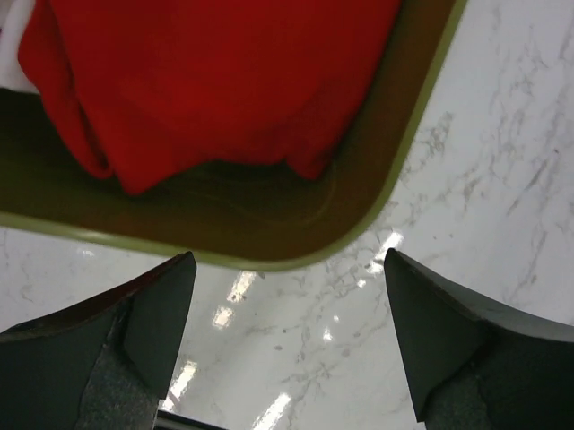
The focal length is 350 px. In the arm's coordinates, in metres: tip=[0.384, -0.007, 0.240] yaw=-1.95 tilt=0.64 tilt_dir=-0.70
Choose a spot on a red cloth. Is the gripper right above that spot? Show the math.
Red cloth: pixel (156, 89)
Going straight down, the gripper lands at: (246, 186)
Error right in the image ≈ -0.057 m
Error up in the image ≈ 0.074 m
Image right, in the arm's axes = (cos(yaw), sin(yaw)) = (cos(-1.95), sin(-1.95)) = (-0.370, -0.929)
Image up, in the arm's axes = (-sin(yaw), cos(yaw)) = (0.929, -0.370)
Move = error right × image right + error up × image up = -0.057 × (-0.370, -0.929) + 0.074 × (0.929, -0.370) = (0.090, 0.026) m
Goal = tip + move = (0.384, -0.007) + (0.090, 0.026) = (0.474, 0.019) m
Distance to move = √(0.090² + 0.026²) = 0.094 m
Lined up (within 0.02 m)? 0.094 ≥ 0.02, so no
